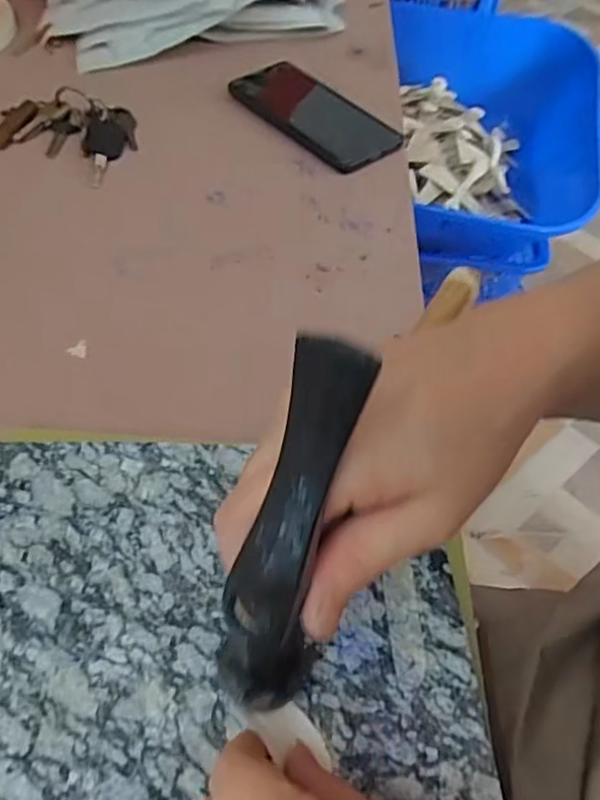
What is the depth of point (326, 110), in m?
0.575
